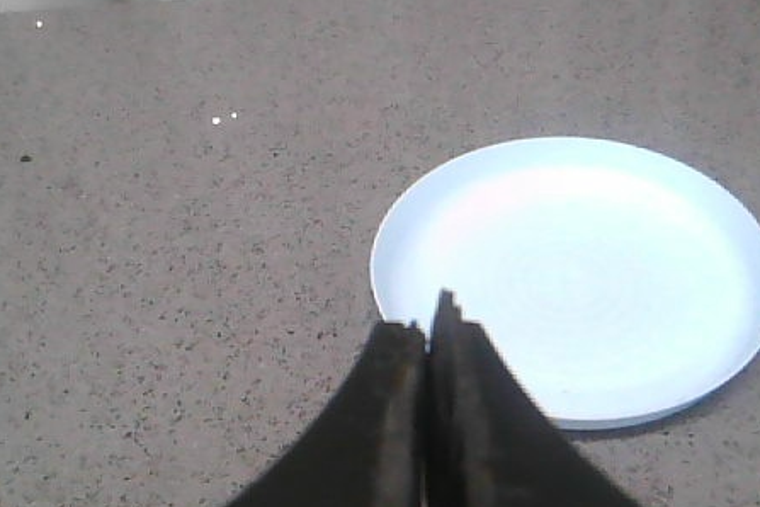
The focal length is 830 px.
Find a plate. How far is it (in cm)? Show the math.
Pixel: (618, 276)
Endpoints: (427, 173), (742, 368)
Apparent span = sqrt((742 - 427)^2 + (368 - 173)^2) = 370 px
True span: about 18.5 cm
Depth = focal length * true span / apparent span = 830 * 18.5 / 370 = 41.5 cm
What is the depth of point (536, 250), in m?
0.424
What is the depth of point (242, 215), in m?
0.462
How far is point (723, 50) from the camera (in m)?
0.561
